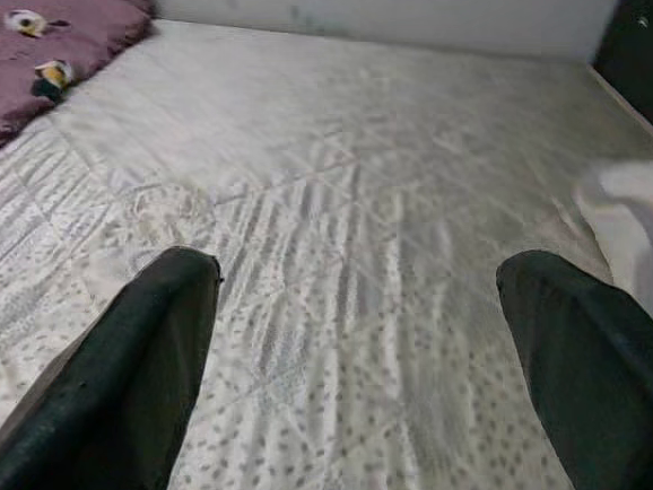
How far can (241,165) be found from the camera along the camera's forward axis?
75.8cm

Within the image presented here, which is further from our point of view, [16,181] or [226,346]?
[16,181]

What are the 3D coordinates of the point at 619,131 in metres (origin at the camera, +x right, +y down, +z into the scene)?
(0.614, -0.238, 0.959)

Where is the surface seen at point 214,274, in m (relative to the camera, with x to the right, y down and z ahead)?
(-0.023, 0.006, 0.095)

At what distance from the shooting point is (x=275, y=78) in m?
1.036

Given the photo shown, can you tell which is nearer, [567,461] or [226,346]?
[567,461]

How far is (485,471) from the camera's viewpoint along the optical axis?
1.352 feet

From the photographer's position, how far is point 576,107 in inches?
40.60

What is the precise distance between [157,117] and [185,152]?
0.144m

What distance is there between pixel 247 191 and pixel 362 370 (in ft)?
1.139

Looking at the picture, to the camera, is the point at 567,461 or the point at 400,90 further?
the point at 400,90

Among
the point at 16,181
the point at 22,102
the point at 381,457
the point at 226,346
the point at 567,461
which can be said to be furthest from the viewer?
the point at 22,102

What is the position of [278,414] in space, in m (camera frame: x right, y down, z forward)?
(-0.045, 0.160, 0.436)

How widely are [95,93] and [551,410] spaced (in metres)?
1.035

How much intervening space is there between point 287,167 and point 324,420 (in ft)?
1.455

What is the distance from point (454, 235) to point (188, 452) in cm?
44.5

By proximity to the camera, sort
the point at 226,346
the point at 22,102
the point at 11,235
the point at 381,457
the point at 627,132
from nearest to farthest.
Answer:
the point at 381,457, the point at 226,346, the point at 11,235, the point at 22,102, the point at 627,132

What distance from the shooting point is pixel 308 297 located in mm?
551

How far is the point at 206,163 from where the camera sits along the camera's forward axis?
0.756 m

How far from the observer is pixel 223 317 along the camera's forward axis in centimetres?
51.7

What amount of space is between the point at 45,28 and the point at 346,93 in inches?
29.00

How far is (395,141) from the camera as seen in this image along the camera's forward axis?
2.814 ft

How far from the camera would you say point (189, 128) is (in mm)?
840
